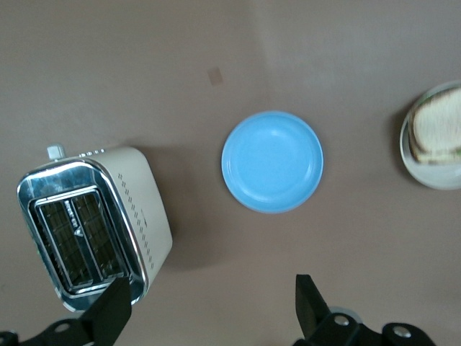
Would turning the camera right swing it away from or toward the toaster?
away from
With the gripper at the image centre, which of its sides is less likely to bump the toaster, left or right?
right
